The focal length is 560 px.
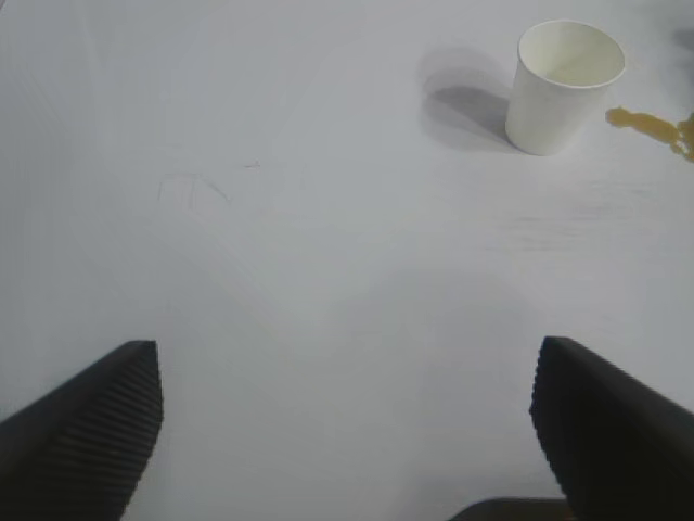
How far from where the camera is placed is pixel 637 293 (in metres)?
0.383

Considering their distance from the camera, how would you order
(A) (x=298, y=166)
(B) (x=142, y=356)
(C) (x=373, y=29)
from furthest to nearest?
(C) (x=373, y=29)
(A) (x=298, y=166)
(B) (x=142, y=356)

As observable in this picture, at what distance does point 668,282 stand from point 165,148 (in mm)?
385

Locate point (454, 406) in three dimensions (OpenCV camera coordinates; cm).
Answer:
(6.1, 9.7, 33.8)

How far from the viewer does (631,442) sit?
88 mm

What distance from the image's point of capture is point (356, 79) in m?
0.491

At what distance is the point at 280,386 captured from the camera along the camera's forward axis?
34.3 cm

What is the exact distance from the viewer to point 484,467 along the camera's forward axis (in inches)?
12.61

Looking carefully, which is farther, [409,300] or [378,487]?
[409,300]

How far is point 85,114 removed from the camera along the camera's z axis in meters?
0.463

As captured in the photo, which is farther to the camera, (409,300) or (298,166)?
(298,166)

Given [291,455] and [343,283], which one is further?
[343,283]

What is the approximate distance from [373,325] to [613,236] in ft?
0.625

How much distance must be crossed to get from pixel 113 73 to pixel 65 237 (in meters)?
0.168

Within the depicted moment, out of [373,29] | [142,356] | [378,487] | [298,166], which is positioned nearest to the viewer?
[142,356]

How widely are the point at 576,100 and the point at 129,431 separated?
0.366 meters

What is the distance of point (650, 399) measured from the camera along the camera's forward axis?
9.2 cm

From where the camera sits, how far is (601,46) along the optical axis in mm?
405

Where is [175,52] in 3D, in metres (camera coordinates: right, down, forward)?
(-0.160, -0.173, 0.503)

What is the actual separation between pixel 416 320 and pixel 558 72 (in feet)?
0.766

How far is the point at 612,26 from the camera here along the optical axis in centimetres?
53.4

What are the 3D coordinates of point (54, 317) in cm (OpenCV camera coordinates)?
(-19.5, 4.7, 36.8)

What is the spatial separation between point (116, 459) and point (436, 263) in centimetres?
30.8
